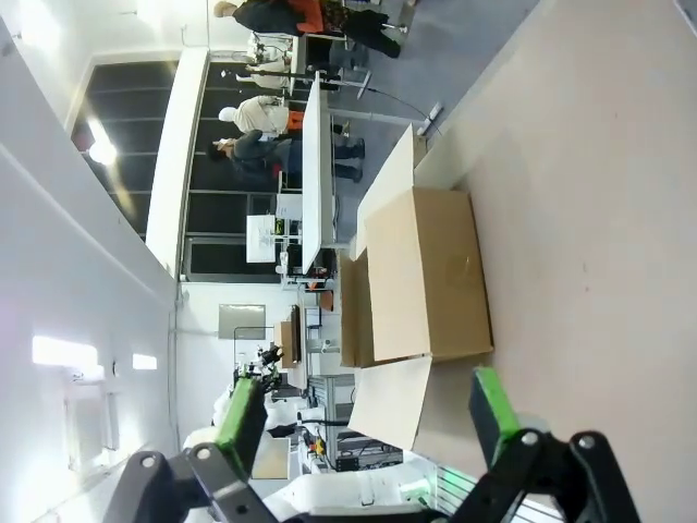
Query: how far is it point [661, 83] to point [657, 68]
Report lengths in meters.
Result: 0.017 metres
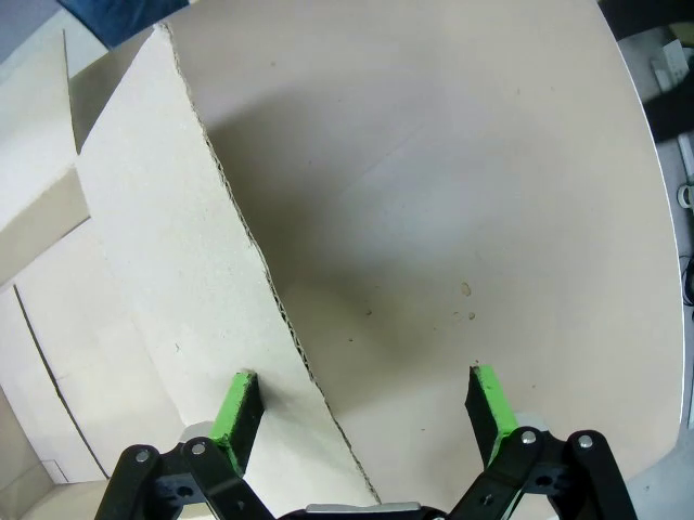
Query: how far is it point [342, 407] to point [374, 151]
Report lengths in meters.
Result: 0.200 metres
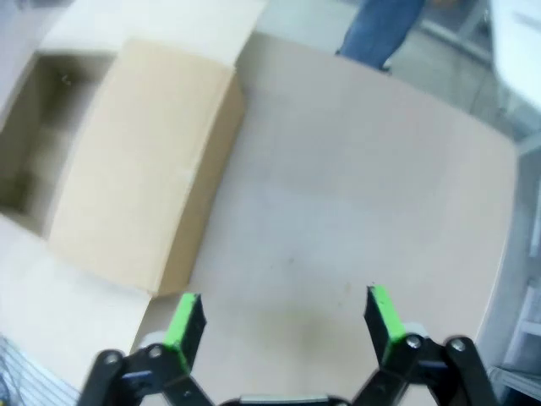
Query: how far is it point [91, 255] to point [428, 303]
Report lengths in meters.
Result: 0.374 metres
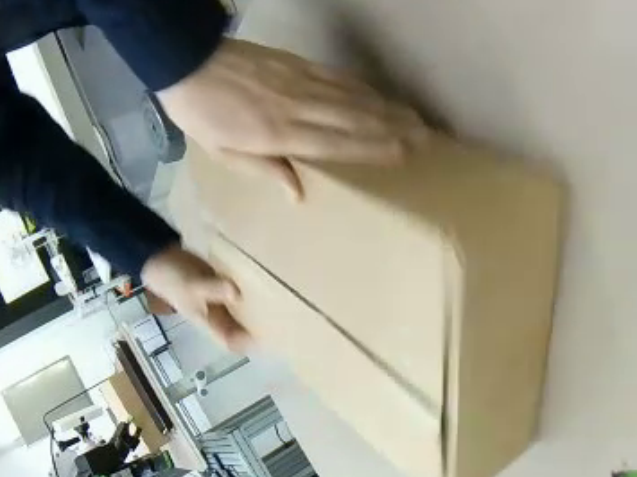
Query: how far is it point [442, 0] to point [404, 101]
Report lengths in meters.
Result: 0.118 metres
